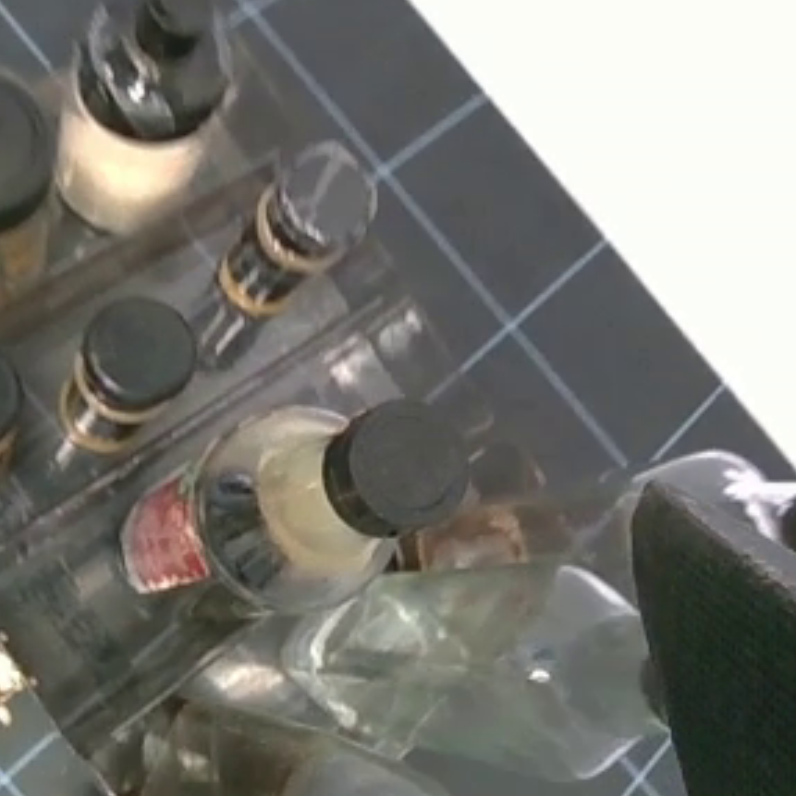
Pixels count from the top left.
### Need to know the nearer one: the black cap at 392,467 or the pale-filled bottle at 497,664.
black cap

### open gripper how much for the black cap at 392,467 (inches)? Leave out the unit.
1.3

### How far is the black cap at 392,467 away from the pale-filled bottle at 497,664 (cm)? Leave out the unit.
10.8

